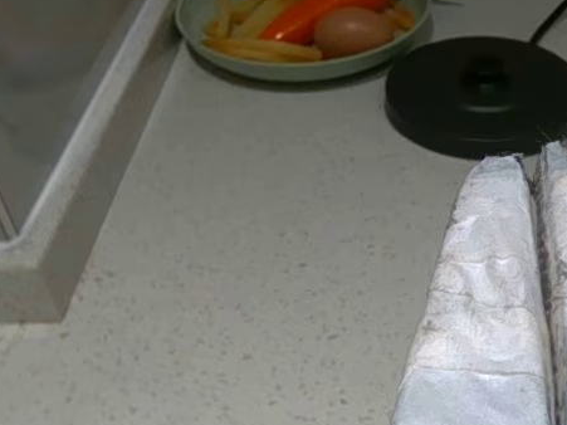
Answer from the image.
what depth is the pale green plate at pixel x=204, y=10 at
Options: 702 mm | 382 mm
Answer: 702 mm
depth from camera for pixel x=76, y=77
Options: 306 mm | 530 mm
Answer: 530 mm
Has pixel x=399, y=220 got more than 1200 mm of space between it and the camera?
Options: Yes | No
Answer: No
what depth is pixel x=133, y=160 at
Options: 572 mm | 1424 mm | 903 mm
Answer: 572 mm
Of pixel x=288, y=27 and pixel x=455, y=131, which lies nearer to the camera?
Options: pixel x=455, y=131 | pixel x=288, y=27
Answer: pixel x=455, y=131
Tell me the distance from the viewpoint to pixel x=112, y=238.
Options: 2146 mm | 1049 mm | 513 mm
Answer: 513 mm
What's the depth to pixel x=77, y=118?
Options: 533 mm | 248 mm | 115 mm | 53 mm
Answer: 533 mm
